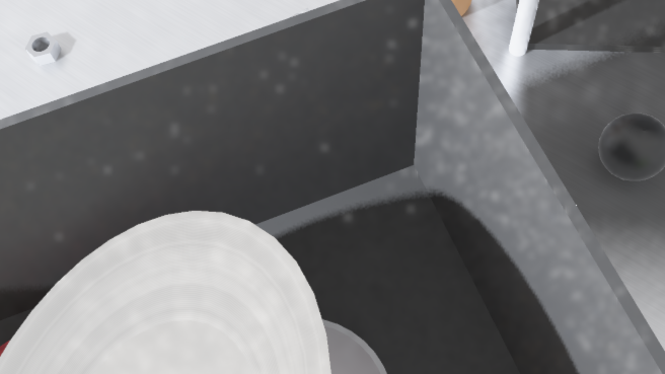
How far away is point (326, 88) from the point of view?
38.4cm

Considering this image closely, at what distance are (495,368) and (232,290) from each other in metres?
0.165

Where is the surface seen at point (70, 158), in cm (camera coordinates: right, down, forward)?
(-11.8, -1.3, 35.4)

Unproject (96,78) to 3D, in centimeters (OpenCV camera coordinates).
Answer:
(-16.1, -7.4, 53.9)

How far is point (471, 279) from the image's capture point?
455mm

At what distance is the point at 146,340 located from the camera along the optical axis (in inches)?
14.57

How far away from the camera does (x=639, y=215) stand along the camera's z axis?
0.470 metres

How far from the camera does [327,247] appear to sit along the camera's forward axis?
18.44 inches

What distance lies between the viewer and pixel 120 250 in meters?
0.386

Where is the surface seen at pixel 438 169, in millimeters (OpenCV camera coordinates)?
(58, -9, 438)

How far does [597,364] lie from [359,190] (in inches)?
8.01

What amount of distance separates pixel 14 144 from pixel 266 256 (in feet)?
0.382

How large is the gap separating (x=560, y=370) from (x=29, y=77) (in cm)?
39.4

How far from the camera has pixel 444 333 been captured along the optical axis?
17.36 inches

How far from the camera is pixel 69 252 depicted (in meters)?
0.424

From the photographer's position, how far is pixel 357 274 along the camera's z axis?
0.460 metres
